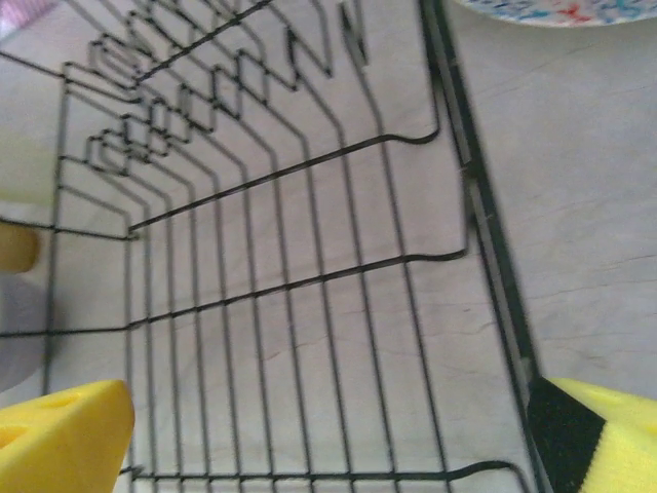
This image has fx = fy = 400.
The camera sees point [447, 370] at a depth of 22 centimeters.
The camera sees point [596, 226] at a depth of 20 centimeters.
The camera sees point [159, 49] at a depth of 40 centimeters.
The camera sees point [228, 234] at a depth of 31 centimeters.
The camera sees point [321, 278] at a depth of 27 centimeters.
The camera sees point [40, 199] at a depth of 44 centimeters.
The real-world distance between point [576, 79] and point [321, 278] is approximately 18 centimeters.
